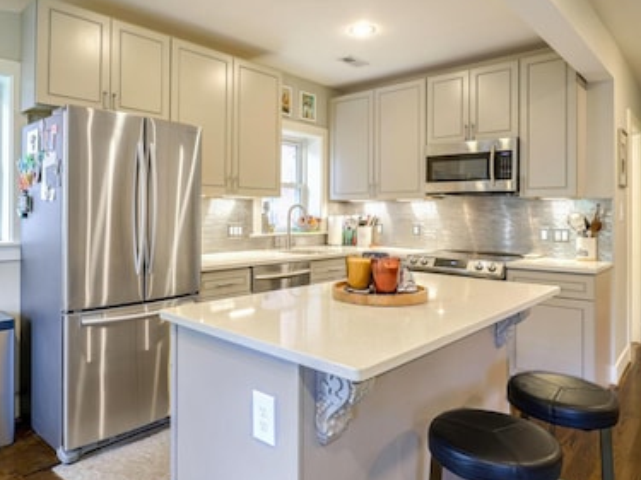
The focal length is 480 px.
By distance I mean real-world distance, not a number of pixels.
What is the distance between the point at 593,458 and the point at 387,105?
126 inches

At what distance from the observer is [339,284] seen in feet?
6.81

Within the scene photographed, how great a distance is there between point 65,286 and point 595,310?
3365 mm

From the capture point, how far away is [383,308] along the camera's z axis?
179 centimetres

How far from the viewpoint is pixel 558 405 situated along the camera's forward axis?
179 centimetres

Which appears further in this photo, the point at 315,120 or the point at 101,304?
the point at 315,120

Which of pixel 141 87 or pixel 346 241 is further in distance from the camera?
pixel 346 241

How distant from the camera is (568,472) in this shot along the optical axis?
2.57 metres

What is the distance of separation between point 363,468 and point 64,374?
1677 millimetres

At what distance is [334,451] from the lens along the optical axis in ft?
4.72

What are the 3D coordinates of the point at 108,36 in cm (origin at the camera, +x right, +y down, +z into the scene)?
(-131, -125, 279)

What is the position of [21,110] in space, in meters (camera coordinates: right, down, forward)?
(-1.80, -0.78, 2.71)

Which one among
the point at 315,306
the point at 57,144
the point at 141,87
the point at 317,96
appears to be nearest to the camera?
the point at 315,306

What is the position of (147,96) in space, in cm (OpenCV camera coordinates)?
(-115, -95, 304)

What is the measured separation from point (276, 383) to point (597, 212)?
3.52 meters

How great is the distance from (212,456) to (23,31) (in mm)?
2648

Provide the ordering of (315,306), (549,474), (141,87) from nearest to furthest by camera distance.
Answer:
(549,474), (315,306), (141,87)

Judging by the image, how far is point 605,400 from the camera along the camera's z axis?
181cm

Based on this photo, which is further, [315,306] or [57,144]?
[57,144]

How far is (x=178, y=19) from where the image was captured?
3.13 metres

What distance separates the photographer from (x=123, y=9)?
2.94m

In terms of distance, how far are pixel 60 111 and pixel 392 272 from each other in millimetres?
1855

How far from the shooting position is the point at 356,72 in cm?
453
